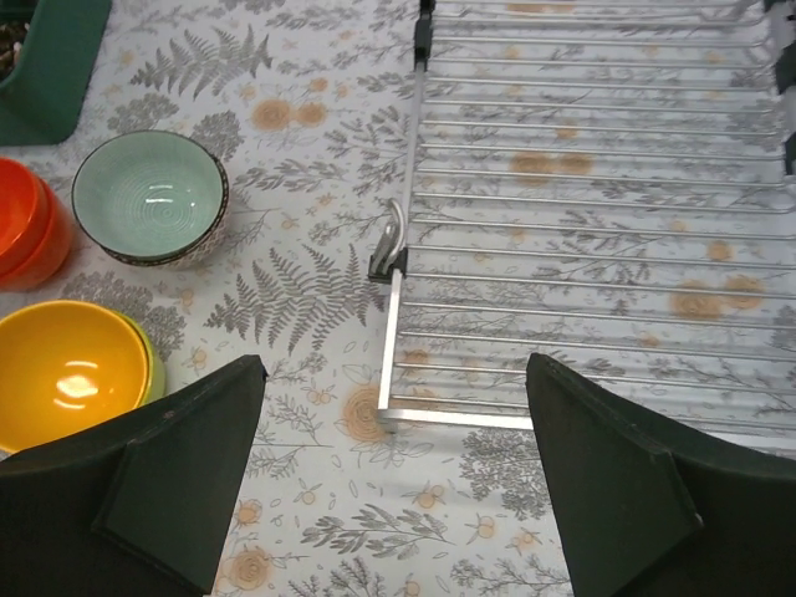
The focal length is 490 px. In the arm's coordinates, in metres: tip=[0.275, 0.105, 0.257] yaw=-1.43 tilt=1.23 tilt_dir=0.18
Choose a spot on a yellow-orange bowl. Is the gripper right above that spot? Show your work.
Yellow-orange bowl: pixel (72, 360)
Spot straight below the gripper: (424, 439)
Gap right in the image ≈ -0.276 m
Gap up in the image ≈ 0.055 m
Image right, in the arm's axes = (cos(yaw), sin(yaw)) = (cos(-1.43), sin(-1.43)) = (0.140, -0.990)
Image up, in the arm's axes = (-sin(yaw), cos(yaw)) = (0.990, 0.140)
Move = gap right * image right + gap up * image up = -0.276 * (0.140, -0.990) + 0.055 * (0.990, 0.140) = (0.016, 0.281) m
Goal = tip + move = (0.275, 0.105) + (0.016, 0.281) = (0.291, 0.386) m
Distance to move = sqrt(0.016^2 + 0.281^2) = 0.281 m
Lined up (within 0.02 m)? 0.281 >= 0.02, so no
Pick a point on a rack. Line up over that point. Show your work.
Rack: pixel (592, 214)
Spot straight below the gripper: (424, 439)
Gap right in the image ≈ 0.150 m
Gap up in the image ≈ 0.191 m
Image right, in the arm's axes = (cos(yaw), sin(yaw)) = (cos(-1.43), sin(-1.43)) = (0.140, -0.990)
Image up, in the arm's axes = (-sin(yaw), cos(yaw)) = (0.990, 0.140)
Move = gap right * image right + gap up * image up = 0.150 * (0.140, -0.990) + 0.191 * (0.990, 0.140) = (0.210, -0.122) m
Goal = tip + move = (0.275, 0.105) + (0.210, -0.122) = (0.485, -0.017) m
Distance to move = sqrt(0.210^2 + (-0.122)^2) = 0.243 m
Already lined up (within 0.02 m)? 0.243 >= 0.02, so no
